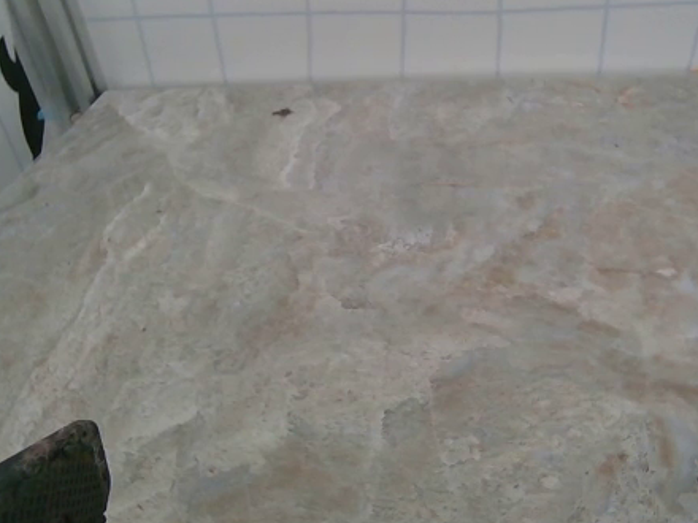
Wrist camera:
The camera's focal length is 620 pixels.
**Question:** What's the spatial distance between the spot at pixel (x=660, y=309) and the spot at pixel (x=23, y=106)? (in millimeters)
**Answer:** 457

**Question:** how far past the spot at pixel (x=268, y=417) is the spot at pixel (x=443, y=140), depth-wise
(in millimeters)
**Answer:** 143

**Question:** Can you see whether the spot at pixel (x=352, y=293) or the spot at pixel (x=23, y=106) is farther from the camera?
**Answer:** spot at pixel (x=23, y=106)

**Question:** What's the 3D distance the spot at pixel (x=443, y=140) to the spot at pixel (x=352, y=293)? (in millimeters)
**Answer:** 143

